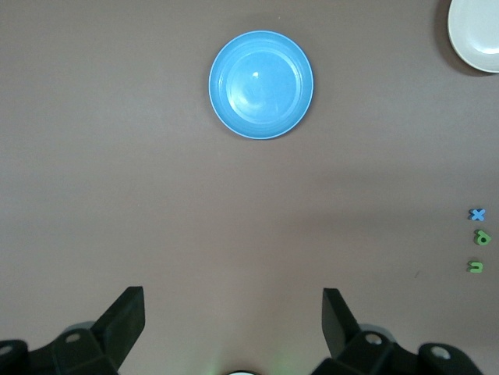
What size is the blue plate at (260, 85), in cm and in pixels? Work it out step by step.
True size ≈ 19.8 cm
Edge pixels: (261, 30), (261, 138)
Size in the image = 138 − 30 = 108 px
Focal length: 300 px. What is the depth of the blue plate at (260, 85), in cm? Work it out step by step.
Depth = focal length × true size / size in the image = 300 × 19.8 / 108 = 55.0 cm
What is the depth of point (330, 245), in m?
0.647
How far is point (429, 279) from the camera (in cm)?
65.2
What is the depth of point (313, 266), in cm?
65.7
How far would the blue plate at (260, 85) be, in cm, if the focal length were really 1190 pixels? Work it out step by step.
Depth = focal length × true size / size in the image = 1190 × 19.8 / 108 = 218.2 cm
